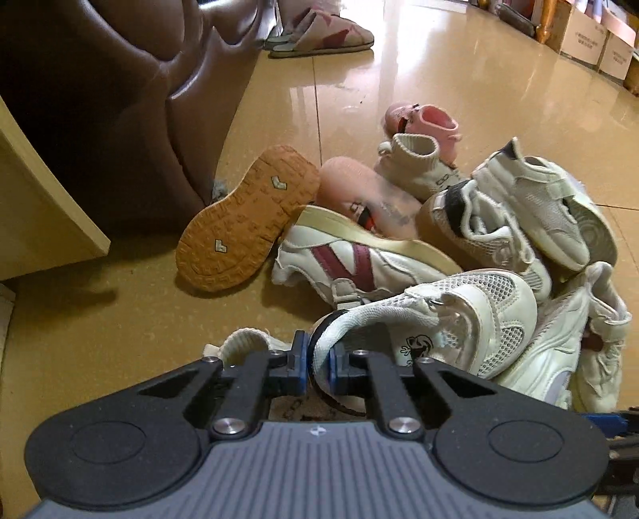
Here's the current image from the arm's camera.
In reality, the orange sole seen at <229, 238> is 6 centimetres wide.
